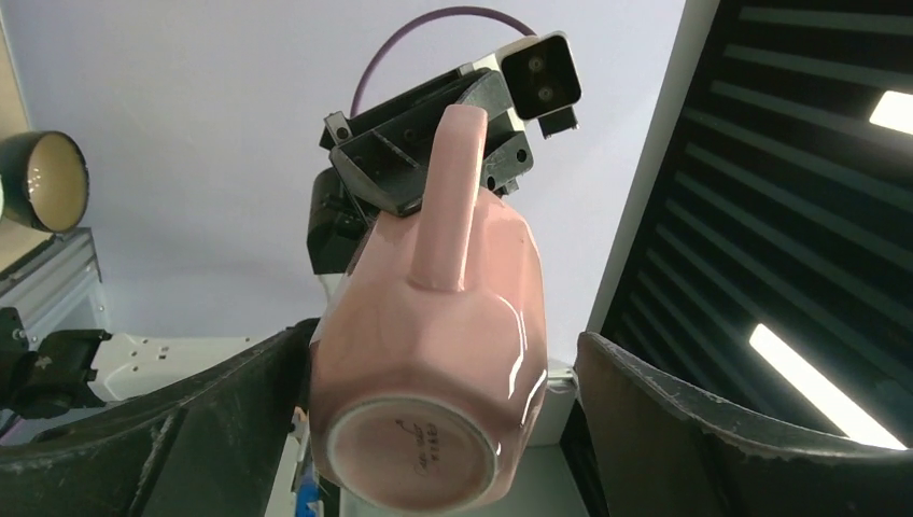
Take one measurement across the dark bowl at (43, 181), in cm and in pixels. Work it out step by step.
Physical size ≈ 11.5 cm
Opposite edges: (44, 131), (44, 231)
Apparent size = 231 - 131 = 100 px
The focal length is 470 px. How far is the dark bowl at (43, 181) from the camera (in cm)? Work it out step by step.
Distance = focal length · physical size / apparent size = 470 · 11.5 / 100 = 54.0 cm
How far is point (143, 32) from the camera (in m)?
0.627
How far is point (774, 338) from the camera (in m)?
1.685
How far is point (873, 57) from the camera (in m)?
1.544
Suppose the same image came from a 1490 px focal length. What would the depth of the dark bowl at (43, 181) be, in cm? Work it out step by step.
Distance = focal length · physical size / apparent size = 1490 · 11.5 / 100 = 171.3 cm
